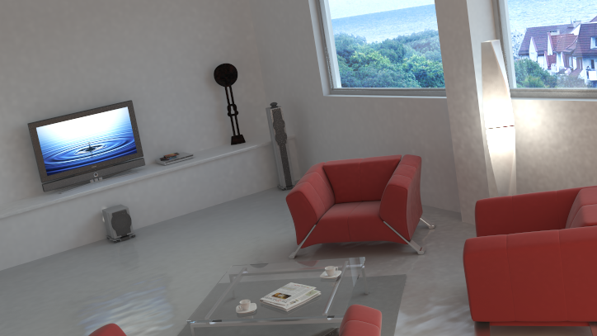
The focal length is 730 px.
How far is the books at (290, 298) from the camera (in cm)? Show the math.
Opposite edges: (260, 300), (320, 293)
Actual span ≈ 44.5 cm
Span in the image = √((320 - 260)² + (300 - 293)²) = 60 px
Distance from the camera = focal length × actual span / span in the image = 730 × 44.5 / 60 = 541.4 cm
